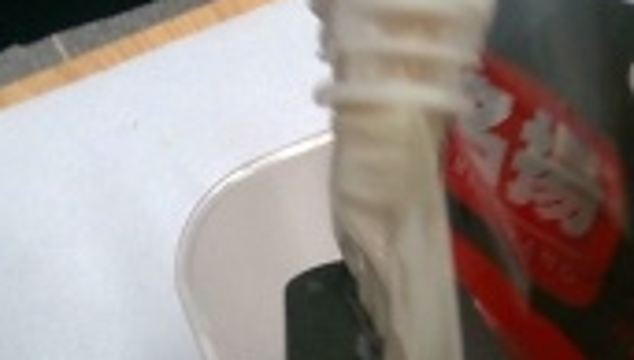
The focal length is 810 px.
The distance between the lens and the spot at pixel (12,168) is 31 cm.
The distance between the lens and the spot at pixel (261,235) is 17 cm.
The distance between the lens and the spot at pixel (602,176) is 11 cm.
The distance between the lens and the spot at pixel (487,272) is 14 cm.
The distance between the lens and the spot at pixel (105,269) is 27 cm.
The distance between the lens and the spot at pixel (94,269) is 27 cm.
